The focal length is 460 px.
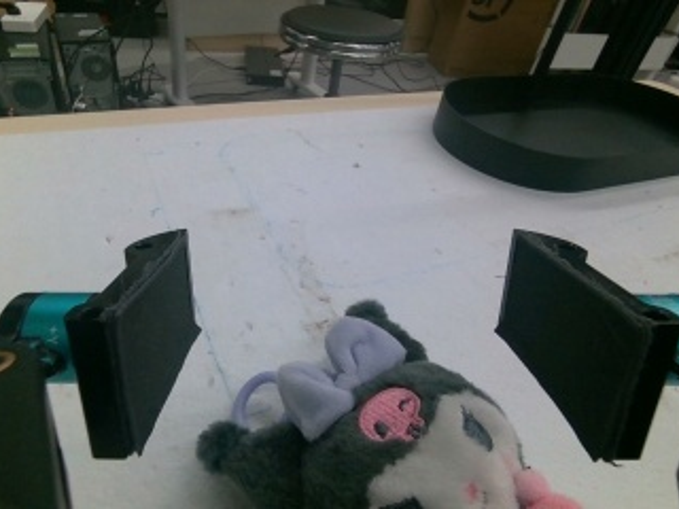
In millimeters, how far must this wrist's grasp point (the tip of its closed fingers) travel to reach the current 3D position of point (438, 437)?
51

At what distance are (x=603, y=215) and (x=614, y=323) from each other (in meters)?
0.304

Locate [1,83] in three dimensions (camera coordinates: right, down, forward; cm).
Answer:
(-87.0, -44.0, 111.7)

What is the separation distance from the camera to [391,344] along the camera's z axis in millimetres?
161

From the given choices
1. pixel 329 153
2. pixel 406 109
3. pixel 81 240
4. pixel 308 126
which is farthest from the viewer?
pixel 406 109

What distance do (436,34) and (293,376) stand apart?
2.837 meters

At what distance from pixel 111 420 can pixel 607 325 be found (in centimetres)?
8.3

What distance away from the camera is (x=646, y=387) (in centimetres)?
7.6

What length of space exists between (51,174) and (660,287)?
37.8 centimetres

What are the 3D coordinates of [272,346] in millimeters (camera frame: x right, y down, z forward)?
(-30, 41, 205)

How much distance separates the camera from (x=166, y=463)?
15.8 cm

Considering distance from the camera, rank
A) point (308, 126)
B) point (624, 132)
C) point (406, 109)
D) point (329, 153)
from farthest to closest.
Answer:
1. point (624, 132)
2. point (406, 109)
3. point (308, 126)
4. point (329, 153)

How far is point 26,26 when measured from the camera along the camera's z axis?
3.969ft

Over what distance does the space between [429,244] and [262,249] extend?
101mm

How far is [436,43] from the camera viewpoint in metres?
2.625

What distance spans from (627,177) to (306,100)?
0.905 feet

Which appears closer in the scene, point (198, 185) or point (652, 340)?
point (652, 340)

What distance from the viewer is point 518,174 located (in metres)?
0.353

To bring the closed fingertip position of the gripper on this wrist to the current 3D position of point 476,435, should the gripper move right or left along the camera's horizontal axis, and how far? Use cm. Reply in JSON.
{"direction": "right", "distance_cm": 3.6}

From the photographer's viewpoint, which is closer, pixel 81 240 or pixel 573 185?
pixel 81 240

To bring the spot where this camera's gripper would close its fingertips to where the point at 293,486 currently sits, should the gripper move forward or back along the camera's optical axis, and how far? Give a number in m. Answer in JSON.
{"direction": "forward", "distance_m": 0.023}

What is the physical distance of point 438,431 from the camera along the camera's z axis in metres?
0.129

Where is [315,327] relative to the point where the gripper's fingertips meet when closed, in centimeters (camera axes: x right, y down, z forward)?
(-1.4, 2.7, 10.3)

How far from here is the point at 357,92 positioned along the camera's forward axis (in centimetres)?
215.6

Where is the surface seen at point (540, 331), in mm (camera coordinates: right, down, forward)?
(42, 16, 99)

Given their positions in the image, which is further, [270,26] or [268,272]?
[270,26]

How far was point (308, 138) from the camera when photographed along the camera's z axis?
1.198ft
